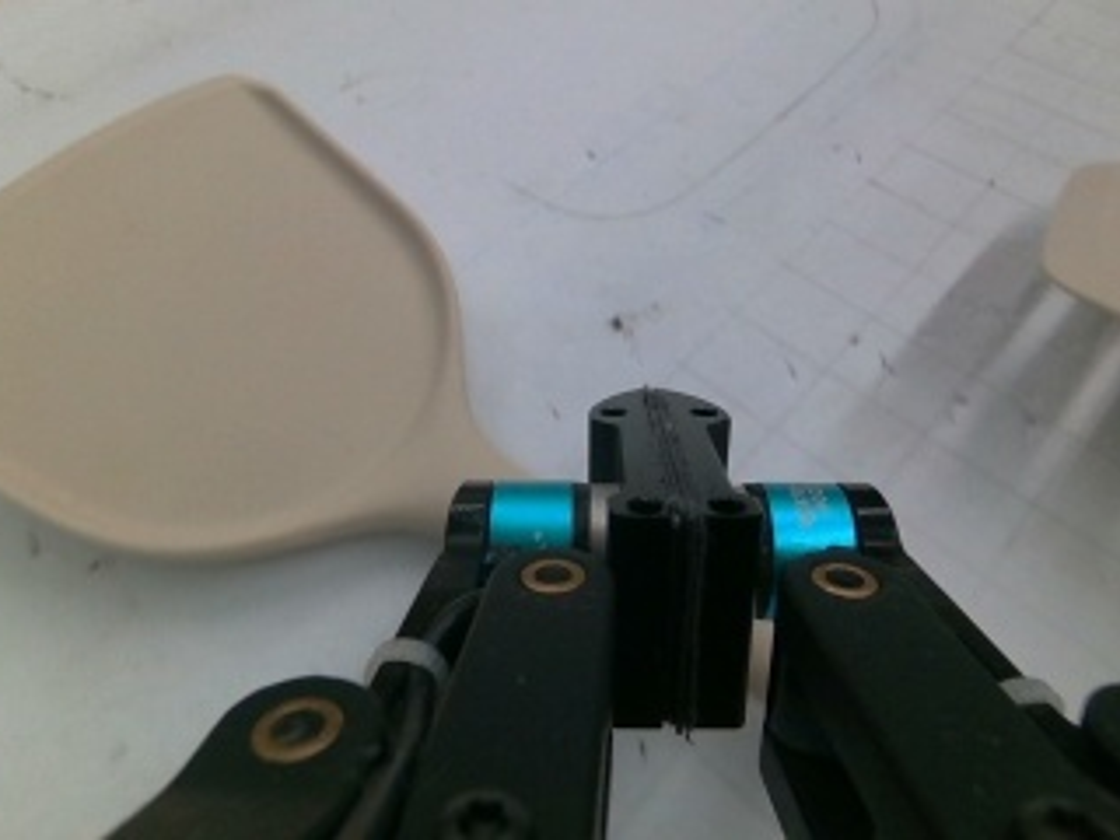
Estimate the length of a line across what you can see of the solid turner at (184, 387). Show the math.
Real size ≈ 8.9 cm
Opposite edges: (23, 507), (411, 220)
Size in the image = √((411 - 23)² + (507 - 220)²) = 483 px
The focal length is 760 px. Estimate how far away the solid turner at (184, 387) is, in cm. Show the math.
Depth = focal length × real size / size in the image = 760 × 8.9 / 483 = 14.0 cm
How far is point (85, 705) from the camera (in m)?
0.130
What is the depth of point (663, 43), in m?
0.230
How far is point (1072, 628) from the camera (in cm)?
13.3
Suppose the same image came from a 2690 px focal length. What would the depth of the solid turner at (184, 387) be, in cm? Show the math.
Depth = focal length × real size / size in the image = 2690 × 8.9 / 483 = 49.6 cm
